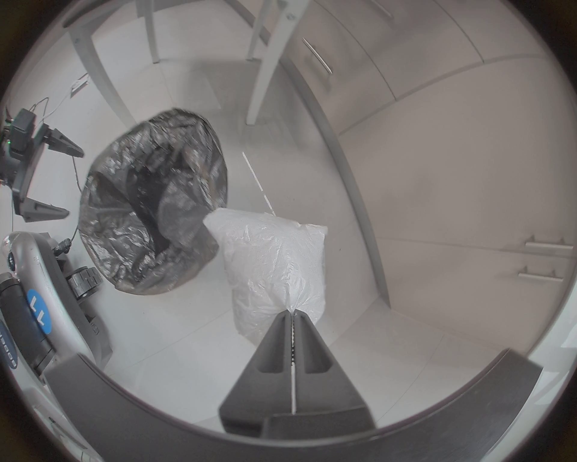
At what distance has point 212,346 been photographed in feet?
1.41

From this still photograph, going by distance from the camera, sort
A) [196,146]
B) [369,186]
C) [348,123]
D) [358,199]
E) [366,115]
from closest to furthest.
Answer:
[196,146], [366,115], [348,123], [369,186], [358,199]

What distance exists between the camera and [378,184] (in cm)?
40.7

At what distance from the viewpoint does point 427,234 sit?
1.094 ft

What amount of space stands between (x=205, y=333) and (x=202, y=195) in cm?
48.1

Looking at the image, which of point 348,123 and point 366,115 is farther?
point 348,123

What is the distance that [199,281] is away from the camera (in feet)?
1.36

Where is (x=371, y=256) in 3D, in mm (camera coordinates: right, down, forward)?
(389, 118, 677)

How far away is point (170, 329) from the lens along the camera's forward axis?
0.37m

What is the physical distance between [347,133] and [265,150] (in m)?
0.26

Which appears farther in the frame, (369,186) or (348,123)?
(369,186)

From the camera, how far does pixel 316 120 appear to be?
518 mm

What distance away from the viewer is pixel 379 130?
0.32 metres

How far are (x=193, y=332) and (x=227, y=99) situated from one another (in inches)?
30.75

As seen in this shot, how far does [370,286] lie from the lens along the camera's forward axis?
27.51 inches

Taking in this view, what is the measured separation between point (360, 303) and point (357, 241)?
314 millimetres

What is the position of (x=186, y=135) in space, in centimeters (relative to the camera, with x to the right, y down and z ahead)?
(-13.6, -12.7, 16.3)

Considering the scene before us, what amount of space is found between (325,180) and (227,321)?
603mm

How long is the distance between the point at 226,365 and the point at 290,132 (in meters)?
0.89

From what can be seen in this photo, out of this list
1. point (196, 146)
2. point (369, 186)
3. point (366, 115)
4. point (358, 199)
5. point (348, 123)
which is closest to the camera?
point (196, 146)

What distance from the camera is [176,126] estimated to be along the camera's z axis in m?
0.16

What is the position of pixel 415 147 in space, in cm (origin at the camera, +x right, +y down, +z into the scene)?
(28.5, -18.8, 26.3)
